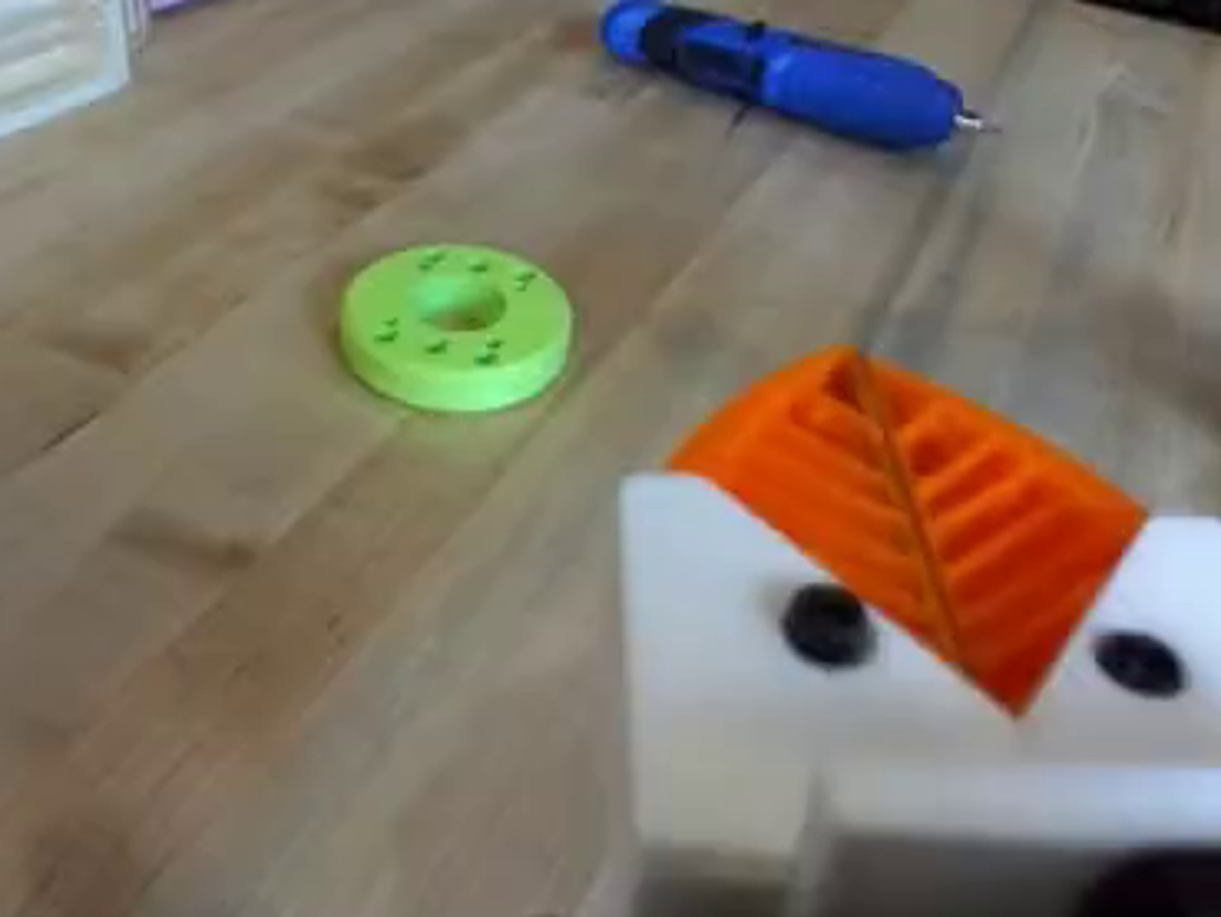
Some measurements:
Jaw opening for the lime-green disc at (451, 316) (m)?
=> 0.086 m.
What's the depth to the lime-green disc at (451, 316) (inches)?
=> 18.9 in.
